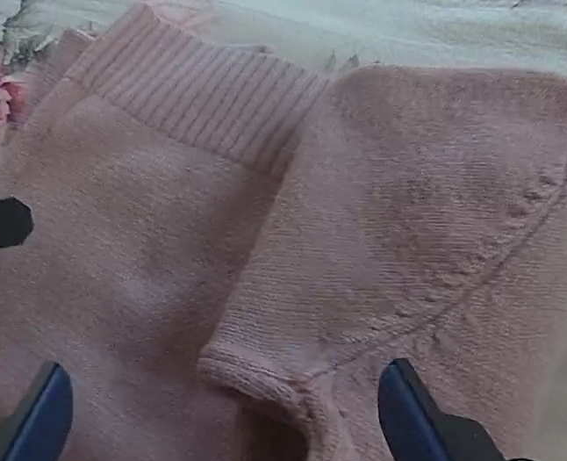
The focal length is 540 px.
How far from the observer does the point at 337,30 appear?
0.349 metres

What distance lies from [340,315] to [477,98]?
0.362 ft

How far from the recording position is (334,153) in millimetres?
225

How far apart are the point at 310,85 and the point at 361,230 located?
0.410ft

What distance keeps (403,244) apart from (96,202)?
0.176 m

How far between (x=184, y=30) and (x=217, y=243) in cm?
17.5

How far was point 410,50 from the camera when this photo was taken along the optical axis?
33.2 centimetres

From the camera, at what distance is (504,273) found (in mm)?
186

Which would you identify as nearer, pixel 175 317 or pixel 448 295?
pixel 448 295

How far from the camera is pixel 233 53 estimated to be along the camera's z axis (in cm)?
32.6

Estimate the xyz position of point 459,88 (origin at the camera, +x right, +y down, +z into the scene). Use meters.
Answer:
(0.078, -0.061, 0.222)

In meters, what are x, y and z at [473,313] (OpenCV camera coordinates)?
(0.069, 0.030, 0.185)

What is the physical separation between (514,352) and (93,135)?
247 mm

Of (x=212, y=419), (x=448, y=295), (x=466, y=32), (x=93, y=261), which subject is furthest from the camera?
(x=466, y=32)

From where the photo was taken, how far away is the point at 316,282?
201 mm

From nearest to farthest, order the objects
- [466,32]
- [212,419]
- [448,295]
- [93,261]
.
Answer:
1. [448,295]
2. [212,419]
3. [93,261]
4. [466,32]

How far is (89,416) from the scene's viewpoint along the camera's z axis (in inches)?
9.51

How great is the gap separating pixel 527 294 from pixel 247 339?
105 millimetres

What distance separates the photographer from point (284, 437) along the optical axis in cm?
18.3

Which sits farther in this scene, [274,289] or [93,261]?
[93,261]

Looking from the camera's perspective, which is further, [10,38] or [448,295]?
[10,38]

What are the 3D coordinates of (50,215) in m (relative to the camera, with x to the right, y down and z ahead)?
(-0.132, -0.008, 0.286)

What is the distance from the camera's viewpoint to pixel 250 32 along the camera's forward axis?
1.156ft
